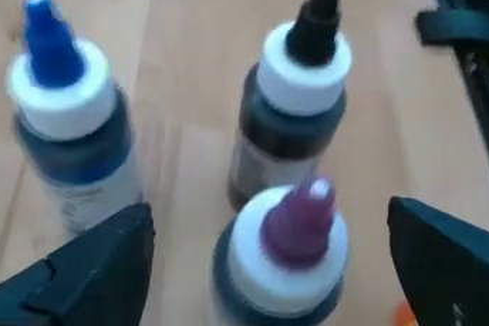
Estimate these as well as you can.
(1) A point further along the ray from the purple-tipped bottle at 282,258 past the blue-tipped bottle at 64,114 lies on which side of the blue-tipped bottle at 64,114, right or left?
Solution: left
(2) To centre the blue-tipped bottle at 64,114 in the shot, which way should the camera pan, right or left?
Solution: left
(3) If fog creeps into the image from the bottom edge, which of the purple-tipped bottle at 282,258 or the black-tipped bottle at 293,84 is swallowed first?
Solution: the purple-tipped bottle
